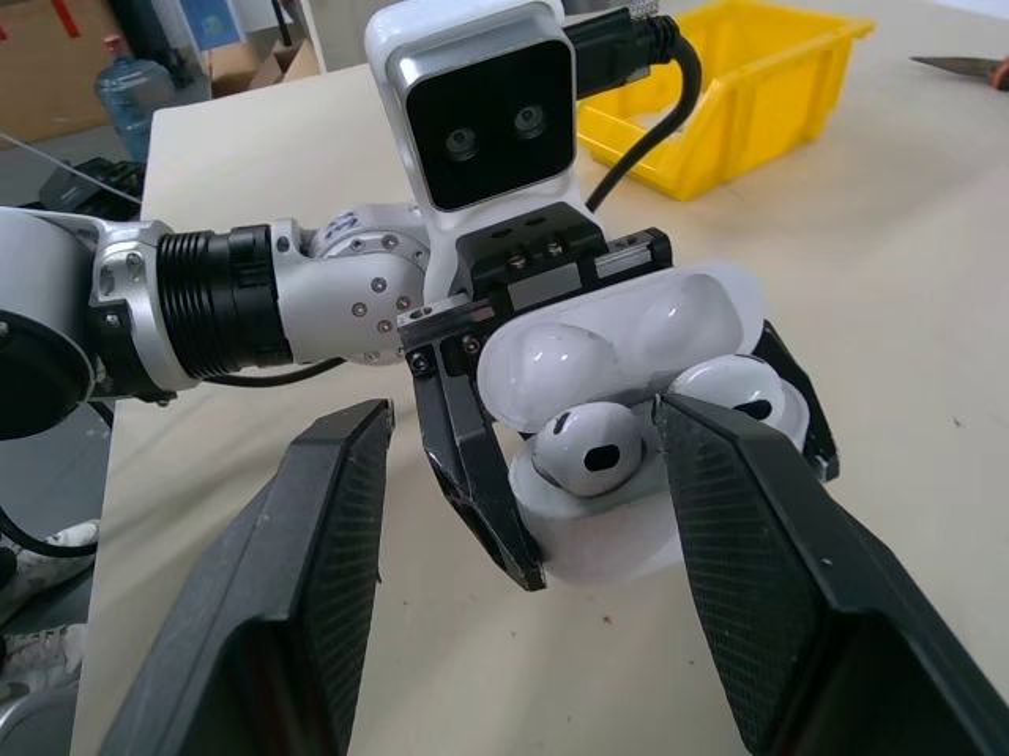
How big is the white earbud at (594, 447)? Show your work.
Real span ≈ 2.0 cm
Endpoints: (541, 474), (637, 426)
Span in the image = √((637 - 541)² + (474 - 426)²) = 107 px
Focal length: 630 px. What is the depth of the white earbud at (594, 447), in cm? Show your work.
Depth = focal length · real span / span in the image = 630 · 2.0 / 107 = 11.8 cm
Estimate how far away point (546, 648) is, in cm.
21.3
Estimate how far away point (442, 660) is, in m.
0.215
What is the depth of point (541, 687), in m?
0.203
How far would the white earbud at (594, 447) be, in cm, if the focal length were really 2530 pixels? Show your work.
Depth = focal length · real span / span in the image = 2530 · 2.0 / 107 = 47.3 cm
